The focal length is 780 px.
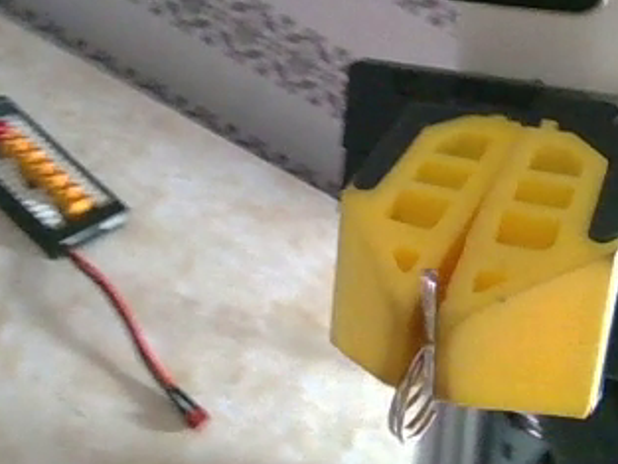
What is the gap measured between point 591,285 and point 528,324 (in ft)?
0.04

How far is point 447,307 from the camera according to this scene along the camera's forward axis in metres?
0.13

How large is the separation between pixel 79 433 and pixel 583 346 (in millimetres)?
381

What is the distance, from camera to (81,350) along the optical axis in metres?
0.50

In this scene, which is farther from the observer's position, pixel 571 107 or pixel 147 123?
pixel 147 123

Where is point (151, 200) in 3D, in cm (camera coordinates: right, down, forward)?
(-12.4, -2.6, 61.7)

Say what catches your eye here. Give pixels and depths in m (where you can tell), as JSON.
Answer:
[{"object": "red wire", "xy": [131, 330]}, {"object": "black battery holder", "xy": [28, 176], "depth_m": 0.549}, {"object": "key", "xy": [423, 360], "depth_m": 0.128}]

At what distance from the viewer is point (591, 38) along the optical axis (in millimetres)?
183

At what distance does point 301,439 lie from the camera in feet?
1.71

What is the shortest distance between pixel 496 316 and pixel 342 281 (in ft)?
0.11

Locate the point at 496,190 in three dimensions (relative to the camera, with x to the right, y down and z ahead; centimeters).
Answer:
(3.6, -0.8, 14.7)

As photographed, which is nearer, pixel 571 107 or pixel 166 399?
pixel 571 107

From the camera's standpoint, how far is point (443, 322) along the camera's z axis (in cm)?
12.5

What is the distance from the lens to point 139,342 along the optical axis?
506 mm

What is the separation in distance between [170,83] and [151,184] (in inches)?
7.56

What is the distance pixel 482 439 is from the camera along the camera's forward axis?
570 mm

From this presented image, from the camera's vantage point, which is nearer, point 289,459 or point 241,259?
point 289,459

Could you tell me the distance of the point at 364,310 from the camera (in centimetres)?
14.2
